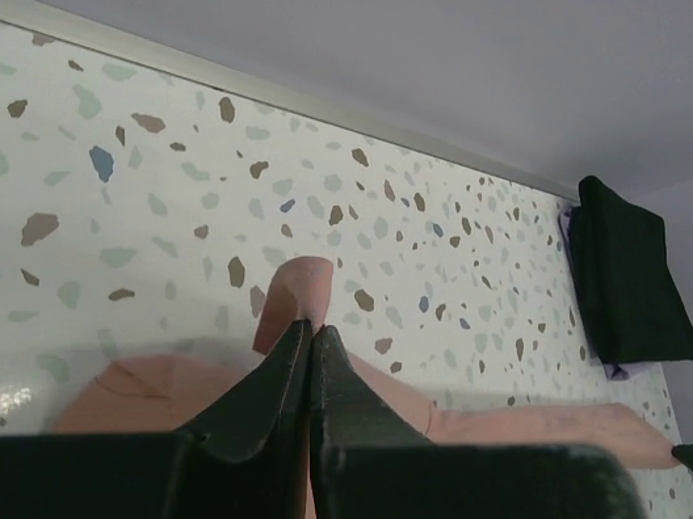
### How far off is the surface at column 351, row 123 from whoever took this picture (centimeters)? Number only.
46.5

### what is distance of the surface at column 92, row 256 to the camera
Report lengths in centimeters. Number only.
27.5

### how far away is the surface at column 445, row 202 from the surface at column 143, row 252
Report lengths in centimeters. Number only.
30.9

### Based on this photo, what's the distance between the surface at column 351, row 123 and the surface at column 297, row 329 (centimeters)? Number only.
36.0

### Now determine: the surface at column 297, row 329 or the surface at column 675, row 148, which is farther from the camera?
surface at column 675, row 148

